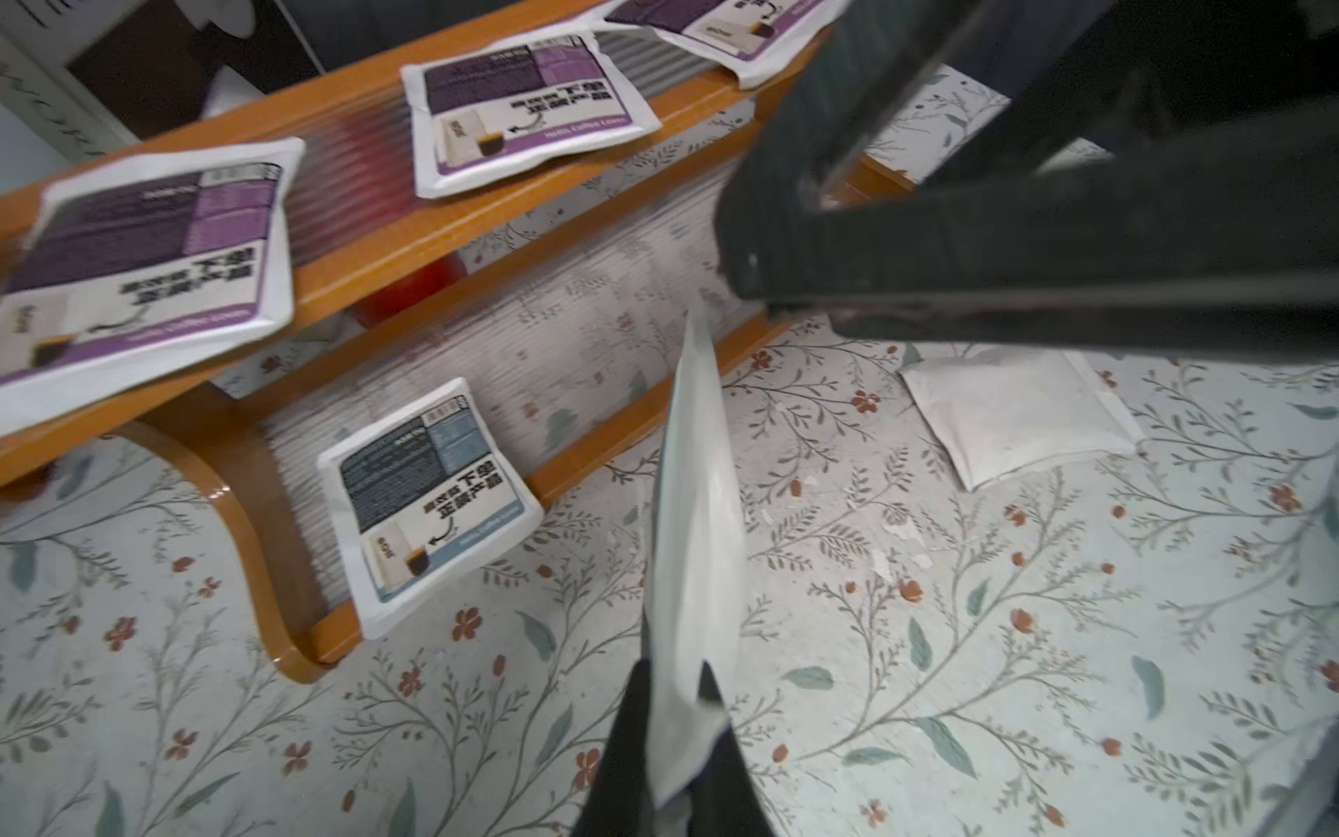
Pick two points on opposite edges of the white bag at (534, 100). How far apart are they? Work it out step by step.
Real span: about 9.4 cm
Endpoints: (412, 134), (624, 76)
Span in pixels = sqrt((624 - 412)^2 + (134 - 76)^2) = 220 px
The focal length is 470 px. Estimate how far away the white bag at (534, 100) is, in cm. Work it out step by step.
Distance from the camera = focal length * real span / span in pixels = 470 * 9.4 / 220 = 20.1 cm
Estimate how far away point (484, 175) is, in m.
0.18
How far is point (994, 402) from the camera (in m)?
0.31
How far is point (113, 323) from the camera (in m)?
0.15
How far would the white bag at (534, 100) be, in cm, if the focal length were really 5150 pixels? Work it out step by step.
Distance from the camera = focal length * real span / span in pixels = 5150 * 9.4 / 220 = 220.0 cm
